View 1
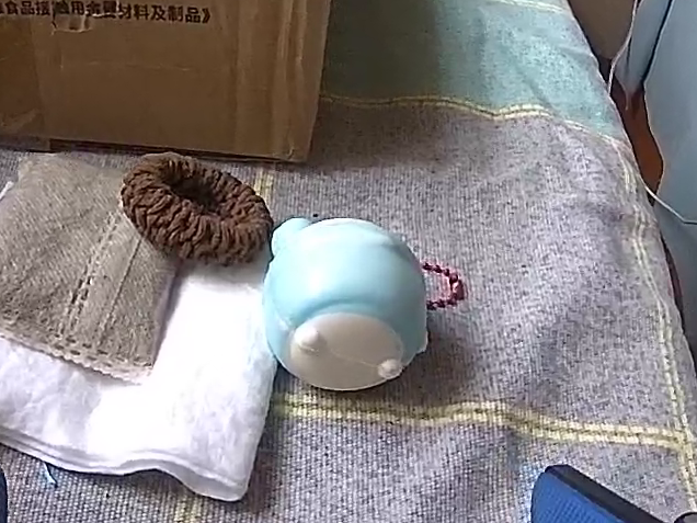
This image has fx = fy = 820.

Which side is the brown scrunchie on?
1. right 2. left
2. left
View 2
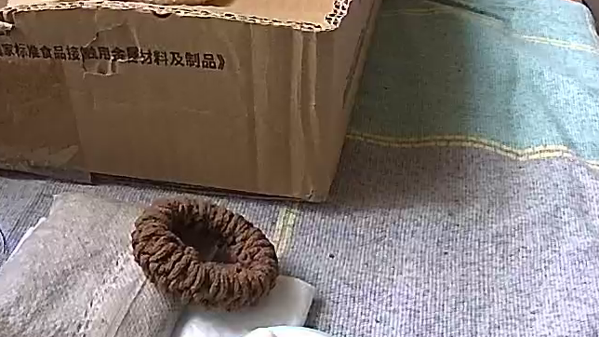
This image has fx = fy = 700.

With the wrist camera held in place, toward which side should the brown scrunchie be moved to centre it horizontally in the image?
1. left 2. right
2. right
